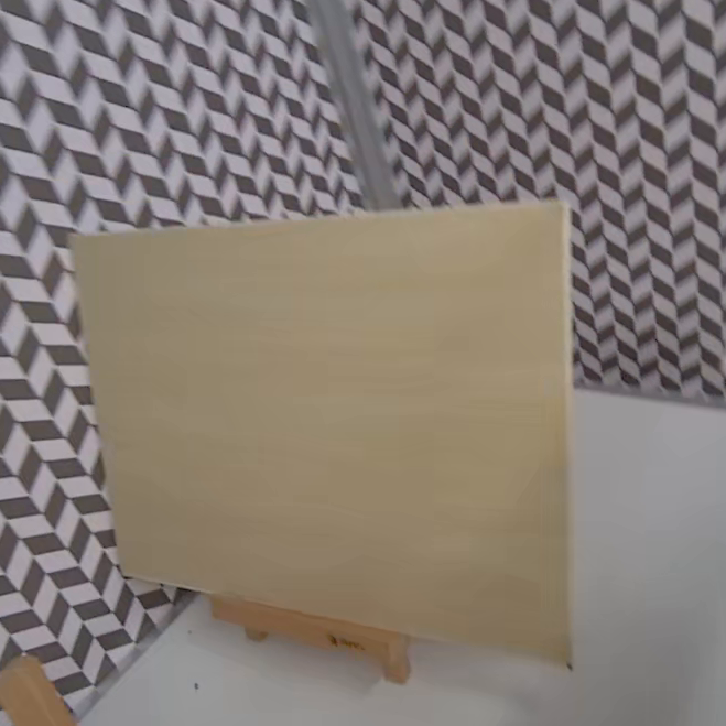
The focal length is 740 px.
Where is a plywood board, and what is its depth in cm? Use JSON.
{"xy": [331, 368], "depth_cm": 46.5}
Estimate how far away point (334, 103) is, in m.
0.854
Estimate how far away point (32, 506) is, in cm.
61.3
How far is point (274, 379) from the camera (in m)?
0.488
